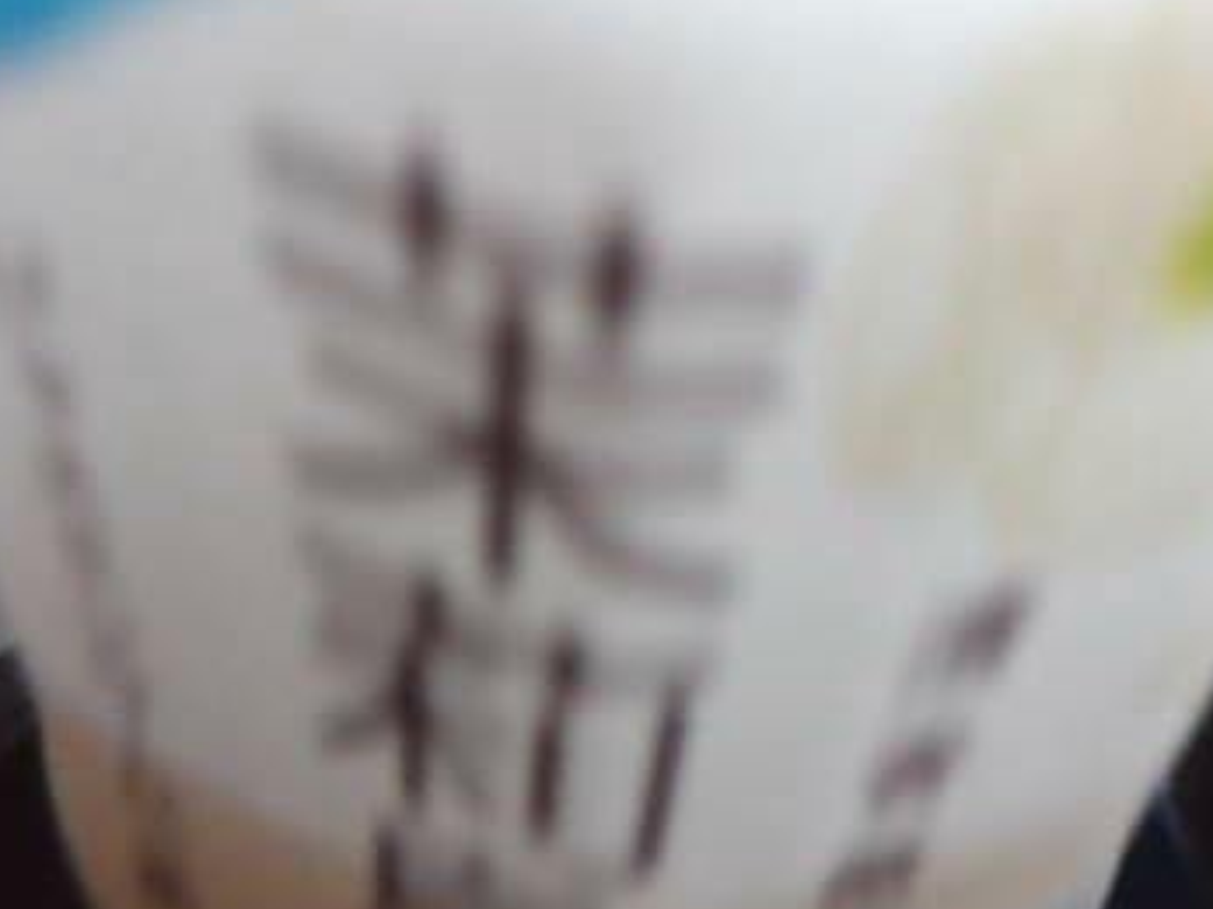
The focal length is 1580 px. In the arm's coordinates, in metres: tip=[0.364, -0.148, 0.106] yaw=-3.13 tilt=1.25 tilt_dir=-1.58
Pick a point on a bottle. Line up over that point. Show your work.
Bottle: at (665, 277)
Going straight down, the gripper lands at: (668, 621)
Error right in the image ≈ -0.002 m
Error up in the image ≈ 0.002 m
Image right, in the arm's axes = (cos(yaw), sin(yaw)) = (cos(-3.13), sin(-3.13)) = (-1.000, -0.012)
Image up, in the arm's axes = (-sin(yaw), cos(yaw)) = (0.012, -1.000)
Move = error right * image right + error up * image up = -0.002 * (-1.000, -0.012) + 0.002 * (0.012, -1.000) = (0.002, -0.002) m
Target = tip + move = (0.364, -0.148) + (0.002, -0.002) = (0.366, -0.150) m
Length of the move = sqrt(0.002^2 + (-0.002)^2) = 0.003 m
Lined up before moving (within 0.02 m)? 0.003 < 0.02, so yes
